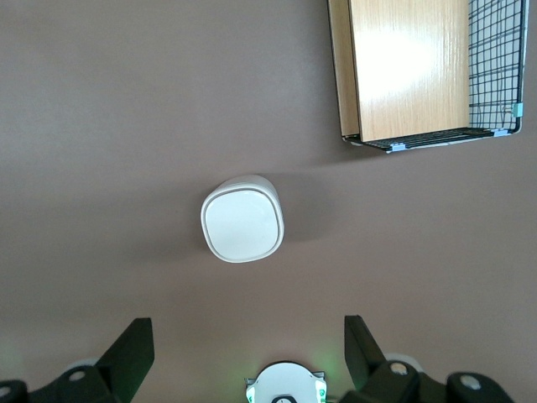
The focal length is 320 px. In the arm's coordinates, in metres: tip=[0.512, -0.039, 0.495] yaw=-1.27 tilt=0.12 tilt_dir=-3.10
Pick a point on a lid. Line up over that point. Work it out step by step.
Lid: at (241, 220)
Going straight down, the gripper lands at: (276, 166)
Offset right in the image: about -0.056 m
Offset up in the image: about -0.068 m
Image right, in the arm's axes = (cos(yaw), sin(yaw)) = (cos(-1.27), sin(-1.27)) = (0.296, -0.955)
Image up, in the arm's axes = (-sin(yaw), cos(yaw)) = (0.955, 0.296)
Move = offset right * image right + offset up * image up = -0.056 * (0.296, -0.955) + (-0.068) * (0.955, 0.296) = (-0.082, 0.033) m
Goal = tip + move = (0.512, -0.039) + (-0.082, 0.033) = (0.430, -0.006) m
Length of the move = sqrt((-0.082)^2 + 0.033^2) = 0.088 m
Already lined up (within 0.02 m)? 0.088 >= 0.02, so no
